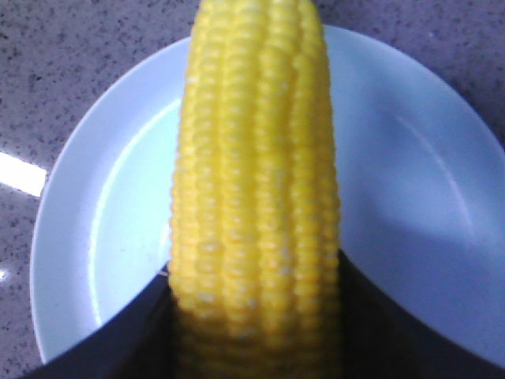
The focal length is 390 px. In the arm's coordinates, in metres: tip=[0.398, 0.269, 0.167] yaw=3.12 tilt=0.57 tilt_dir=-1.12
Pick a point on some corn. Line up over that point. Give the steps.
Corn: pixel (256, 181)
Going straight down, the gripper lands at: (287, 274)
Offset right in the image ~ 0.008 m (measured in the arm's xy plane; from this camera angle, the point appears left of the landing spot)
Offset up in the image ~ 0.027 m
Image right, in the arm's axes = (cos(yaw), sin(yaw)) = (cos(3.12), sin(3.12)) = (-1.000, 0.022)
Image up, in the arm's axes = (-sin(yaw), cos(yaw)) = (-0.022, -1.000)
Move = offset right * image right + offset up * image up = 0.008 * (-1.000, 0.022) + 0.027 * (-0.022, -1.000) = (-0.009, -0.027) m
Target = tip + move = (0.398, 0.269) + (-0.009, -0.027) = (0.389, 0.242) m
Distance to move = sqrt((-0.009)**2 + (-0.027)**2) = 0.028 m
Already lined up (within 0.02 m)? 0.028 >= 0.02, so no
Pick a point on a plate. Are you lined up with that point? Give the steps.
Plate: pixel (418, 198)
Going straight down, the gripper lands at: (287, 274)
Offset right in the image ~ 0.049 m
Offset up in the image ~ 0.027 m
Image right, in the arm's axes = (cos(yaw), sin(yaw)) = (cos(3.12), sin(3.12)) = (-1.000, 0.022)
Image up, in the arm's axes = (-sin(yaw), cos(yaw)) = (-0.022, -1.000)
Move = offset right * image right + offset up * image up = 0.049 * (-1.000, 0.022) + 0.027 * (-0.022, -1.000) = (-0.050, -0.026) m
Target = tip + move = (0.398, 0.269) + (-0.050, -0.026) = (0.348, 0.243) m
Distance to move = sqrt((-0.050)**2 + (-0.026)**2) = 0.056 m
Lined up (within 0.02 m)? 0.056 >= 0.02, so no
